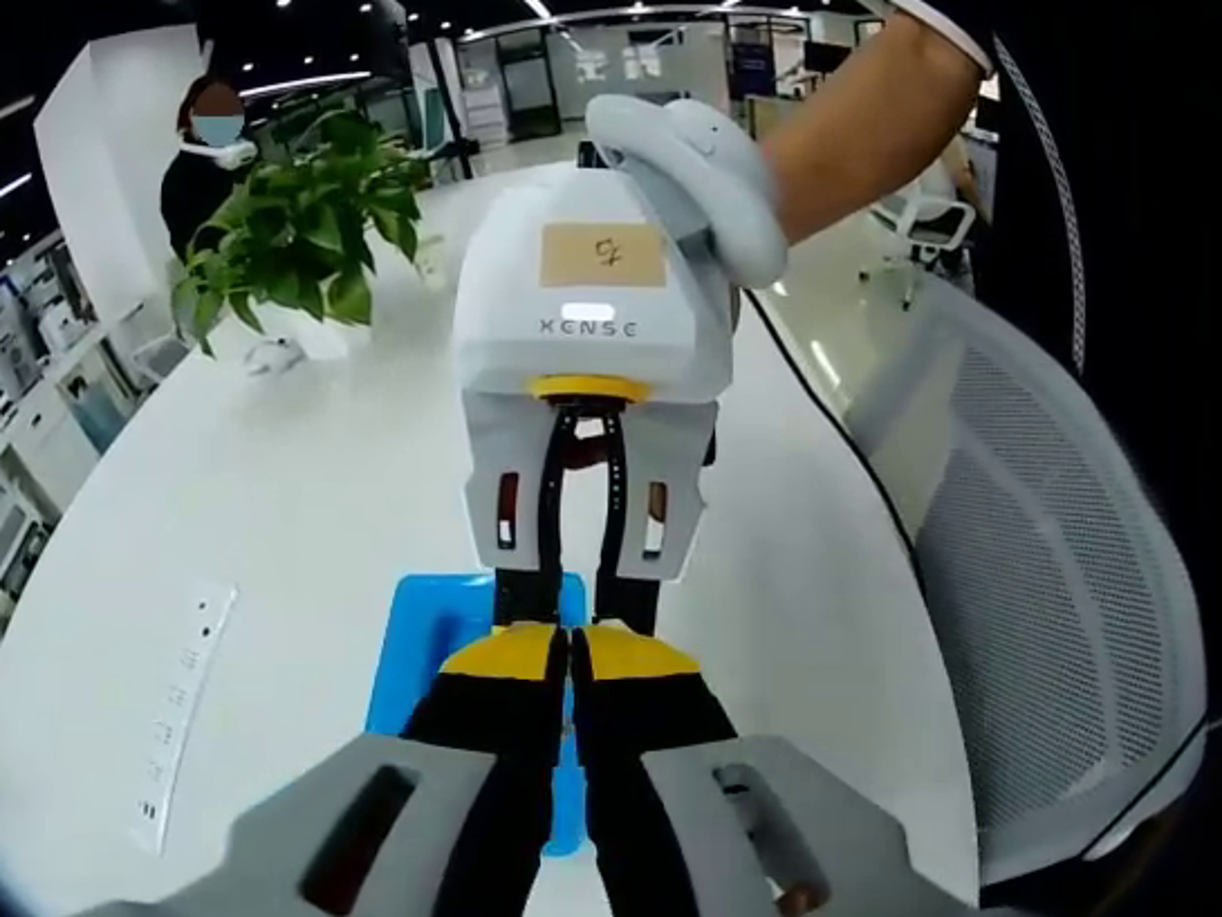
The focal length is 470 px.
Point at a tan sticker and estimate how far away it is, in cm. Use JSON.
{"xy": [584, 254], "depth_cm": 9.4}
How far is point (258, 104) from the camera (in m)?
3.66
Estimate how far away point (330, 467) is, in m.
0.46
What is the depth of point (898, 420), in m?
0.35
